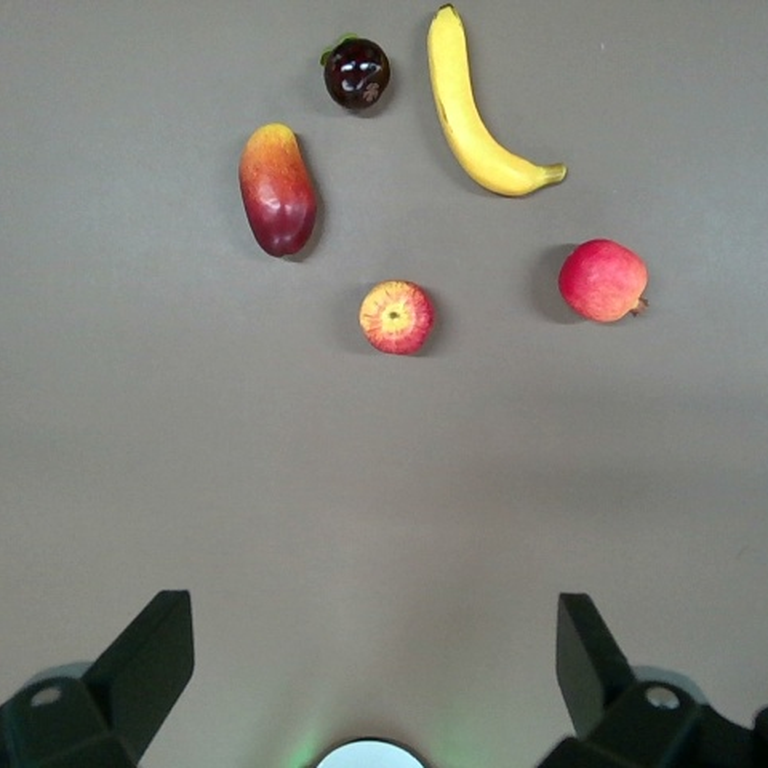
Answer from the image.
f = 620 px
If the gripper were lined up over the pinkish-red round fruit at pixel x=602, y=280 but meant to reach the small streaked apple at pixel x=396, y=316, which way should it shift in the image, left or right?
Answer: Left.
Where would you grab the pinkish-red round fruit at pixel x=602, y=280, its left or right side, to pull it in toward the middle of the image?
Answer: Left.
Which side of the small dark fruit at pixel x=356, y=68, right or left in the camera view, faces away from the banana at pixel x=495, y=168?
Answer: Left.
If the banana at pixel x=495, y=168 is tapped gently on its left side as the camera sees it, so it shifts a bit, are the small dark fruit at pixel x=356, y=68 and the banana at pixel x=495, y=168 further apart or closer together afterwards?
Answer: Further apart.
